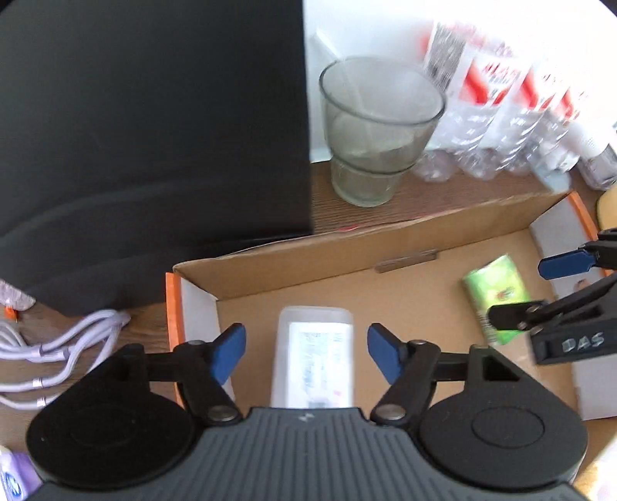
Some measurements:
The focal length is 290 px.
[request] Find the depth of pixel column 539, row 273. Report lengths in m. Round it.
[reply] Approx. 0.22 m
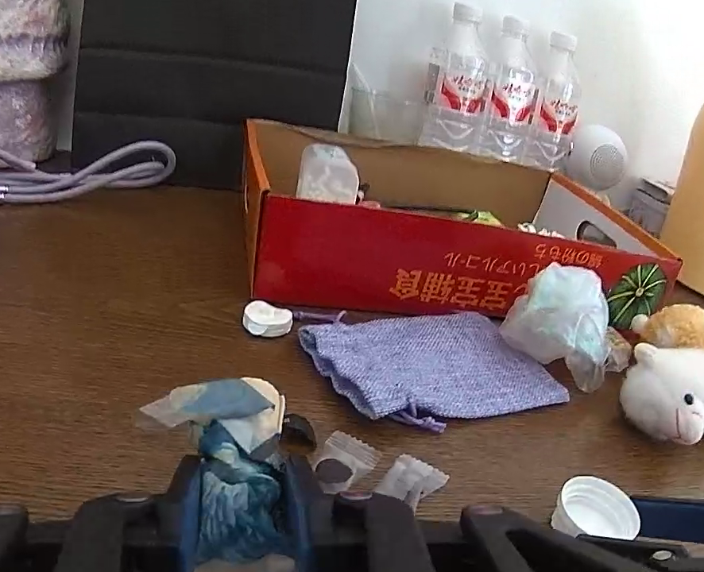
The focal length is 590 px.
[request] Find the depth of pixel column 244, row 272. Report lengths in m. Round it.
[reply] Approx. 0.40 m
